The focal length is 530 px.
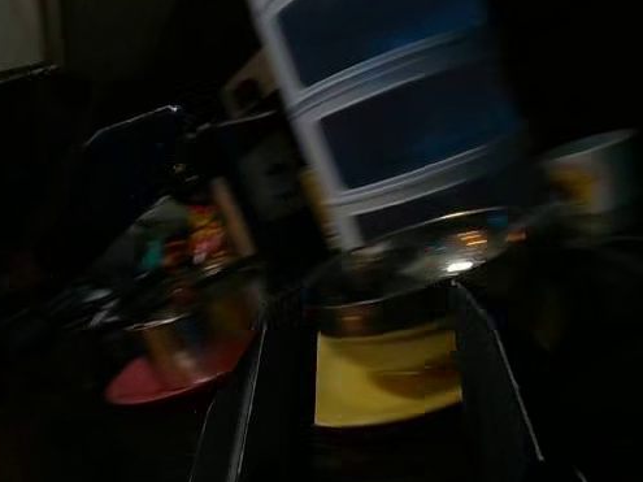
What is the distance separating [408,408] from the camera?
0.262m

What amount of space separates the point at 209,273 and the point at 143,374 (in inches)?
4.51

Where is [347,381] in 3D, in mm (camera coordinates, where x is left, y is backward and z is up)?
(-16, -321, -85)

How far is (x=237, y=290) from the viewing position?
1.607 ft

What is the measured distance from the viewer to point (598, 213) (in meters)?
0.446

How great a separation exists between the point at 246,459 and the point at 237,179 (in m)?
0.792

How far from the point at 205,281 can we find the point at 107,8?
2.046ft

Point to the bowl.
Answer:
[412,279]

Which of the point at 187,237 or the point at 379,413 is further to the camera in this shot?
the point at 187,237

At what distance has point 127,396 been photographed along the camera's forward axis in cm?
48.0

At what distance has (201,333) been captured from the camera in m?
0.462

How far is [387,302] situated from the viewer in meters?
0.269

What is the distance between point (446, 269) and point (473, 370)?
24.8 cm

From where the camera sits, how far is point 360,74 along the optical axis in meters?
0.466

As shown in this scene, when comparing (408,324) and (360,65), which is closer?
(408,324)

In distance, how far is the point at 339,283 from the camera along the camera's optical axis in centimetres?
35.5

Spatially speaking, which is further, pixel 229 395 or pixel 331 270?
pixel 331 270

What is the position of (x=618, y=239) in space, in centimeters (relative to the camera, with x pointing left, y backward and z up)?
(-24.9, -42.7, 0.1)
